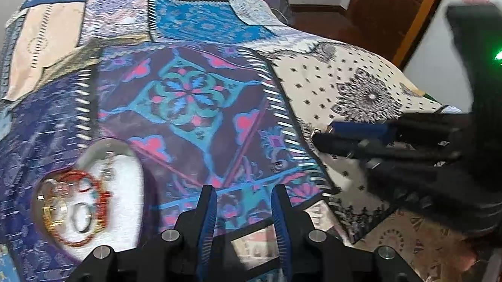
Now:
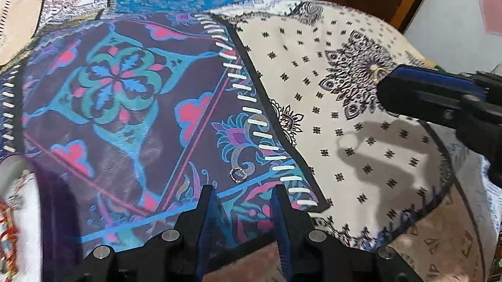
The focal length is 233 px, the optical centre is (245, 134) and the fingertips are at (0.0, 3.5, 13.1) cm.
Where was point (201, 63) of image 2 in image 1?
[250, 88]
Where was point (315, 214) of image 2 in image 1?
[329, 194]
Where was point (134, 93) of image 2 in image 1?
[204, 105]
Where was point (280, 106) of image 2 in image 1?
[303, 122]
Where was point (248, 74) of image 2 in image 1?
[282, 99]
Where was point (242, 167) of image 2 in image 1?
[278, 163]
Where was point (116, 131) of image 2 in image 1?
[190, 131]
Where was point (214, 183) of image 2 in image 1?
[260, 172]
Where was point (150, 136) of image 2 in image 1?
[216, 136]
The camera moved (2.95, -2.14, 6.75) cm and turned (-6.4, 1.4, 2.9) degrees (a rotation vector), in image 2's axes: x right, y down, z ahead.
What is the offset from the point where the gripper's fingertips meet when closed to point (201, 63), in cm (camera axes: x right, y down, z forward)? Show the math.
Same point in image 1: (250, 88)
Lens distortion: small
Without the rotation = (250, 88) rotated by (6.4, -1.4, -2.9) degrees = (241, 60)
Shift in x = 241 - 201 = 40 px
Pixels from centre = 241 - 245 = -4 px
Depth = (focal length * move right - pixels from centre * move ahead) / shift = (233 * 2.95 - (-4) * 6.75) / 40 = (687.35 - (-27)) / 40 = 714.35 / 40 = 17.9 cm
Right of the camera: about -3.5 cm
Down from the camera: about -5.7 cm
From the fingertips = (right, down, depth) - fingertips = (-3.5, -5.7, 17.9) - (0.0, 3.5, 13.1) = (-3.5, -9.2, 4.8) cm
Between the fingers? no
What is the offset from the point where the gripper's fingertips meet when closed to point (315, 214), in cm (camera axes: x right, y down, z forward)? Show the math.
Same point in image 1: (329, 194)
Lens distortion: small
Without the rotation = (329, 194) rotated by (6.4, -1.4, -2.9) degrees = (323, 163)
Shift in y = 163 - 214 = -51 px
Pixels from centre = 163 - 134 = 29 px
Depth = (focal length * move down - pixels from centre * move ahead) / shift = (233 * (-2.14) - 29 * 6.75) / (-51) = (-498.62 - 195.75) / (-51) = -694.37 / (-51) = 13.6 cm
Right of the camera: about 4.4 cm
Down from the camera: about 5.1 cm
From the fingertips = (right, down, depth) - fingertips = (4.4, 5.1, 13.6) - (0.0, 3.5, 13.1) = (4.4, 1.6, 0.5) cm
Between the fingers? maybe
